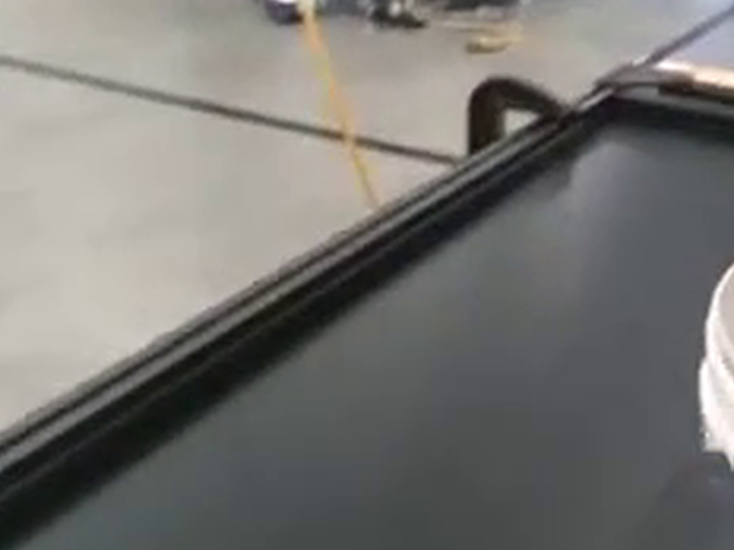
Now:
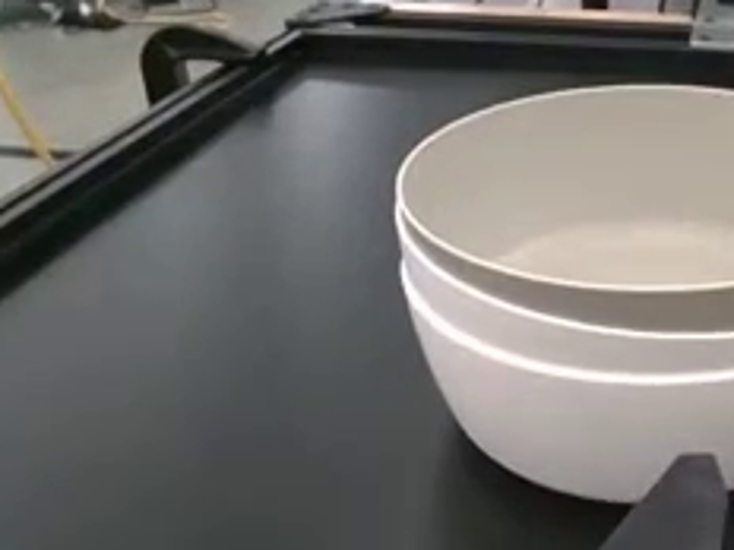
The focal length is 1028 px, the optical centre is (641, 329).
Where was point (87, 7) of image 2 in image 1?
[397, 6]
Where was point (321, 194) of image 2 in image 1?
[612, 264]
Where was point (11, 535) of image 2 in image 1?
out of view
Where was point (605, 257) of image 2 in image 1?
out of view
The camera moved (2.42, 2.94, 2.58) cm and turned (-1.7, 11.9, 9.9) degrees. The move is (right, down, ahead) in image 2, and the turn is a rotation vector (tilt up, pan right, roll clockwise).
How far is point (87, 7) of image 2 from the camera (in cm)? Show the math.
In image 1: (397, 6)
Lens distortion: small
With the camera's turn undone = (397, 6) rotated by (1.7, -11.9, -9.9) degrees = (92, 15)
Shift in y = 15 − 7 = 8 px, too small to triangulate
Depth by eye ≈ 394.7 cm
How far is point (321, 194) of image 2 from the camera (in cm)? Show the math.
In image 1: (612, 264)
Lens distortion: small
With the camera's turn undone = (612, 264) rotated by (1.7, -11.9, -9.9) degrees = (381, 256)
Shift in y = 256 − 194 = 62 px
Pixels from centre = 256 − 329 = -73 px
Depth = (focal length × move down − pixels from centre × move ahead) / shift = (1028 × 2.94 − (-73) × 2.58) / 62 = (3022.32 − (-188.34)) / 62 = 3210.66 / 62 = 51.8 cm
